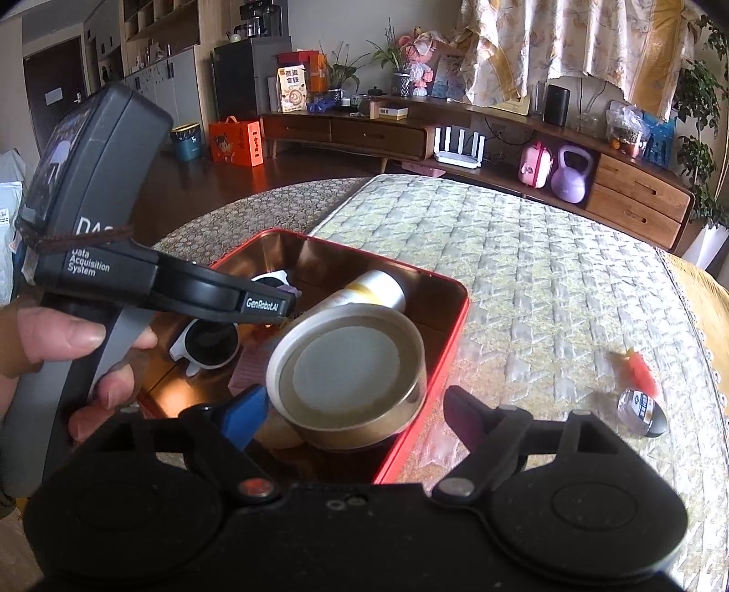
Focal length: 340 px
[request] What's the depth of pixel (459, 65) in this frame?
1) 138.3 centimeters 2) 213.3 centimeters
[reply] 1
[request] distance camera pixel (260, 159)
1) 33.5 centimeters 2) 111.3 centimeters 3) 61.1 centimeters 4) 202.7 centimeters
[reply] 4
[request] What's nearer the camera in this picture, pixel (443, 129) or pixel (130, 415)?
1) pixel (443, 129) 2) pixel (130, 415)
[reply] 2
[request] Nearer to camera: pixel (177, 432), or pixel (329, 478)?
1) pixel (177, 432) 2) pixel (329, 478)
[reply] 1
